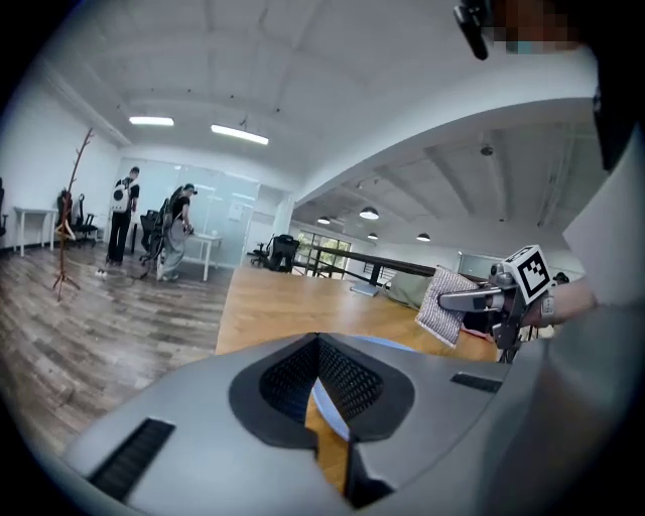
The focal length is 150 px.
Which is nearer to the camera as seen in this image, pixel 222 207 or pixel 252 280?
pixel 252 280

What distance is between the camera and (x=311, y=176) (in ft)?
11.05

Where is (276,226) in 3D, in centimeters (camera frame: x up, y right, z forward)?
(98.3, -132.6, 446.1)

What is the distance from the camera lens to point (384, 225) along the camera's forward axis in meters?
6.05

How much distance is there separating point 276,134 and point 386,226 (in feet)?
17.05

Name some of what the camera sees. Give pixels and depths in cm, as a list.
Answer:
- scrubber [438, 301]: 21.5 cm

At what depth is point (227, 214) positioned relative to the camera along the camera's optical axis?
3343 millimetres

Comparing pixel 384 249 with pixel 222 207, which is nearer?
pixel 222 207

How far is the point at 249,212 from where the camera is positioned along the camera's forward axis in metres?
3.61

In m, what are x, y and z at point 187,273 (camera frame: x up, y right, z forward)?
(-0.286, -2.507, 2.339)

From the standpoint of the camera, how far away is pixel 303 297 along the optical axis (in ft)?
1.86

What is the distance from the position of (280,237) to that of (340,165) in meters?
1.60

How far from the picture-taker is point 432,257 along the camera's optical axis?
16.595 ft

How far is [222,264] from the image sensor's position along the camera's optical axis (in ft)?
11.29

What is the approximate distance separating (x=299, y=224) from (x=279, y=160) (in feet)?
9.14

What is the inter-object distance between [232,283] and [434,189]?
513.3 centimetres

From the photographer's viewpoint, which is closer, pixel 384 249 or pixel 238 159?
pixel 238 159

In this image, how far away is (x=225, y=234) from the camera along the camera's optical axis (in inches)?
133.23
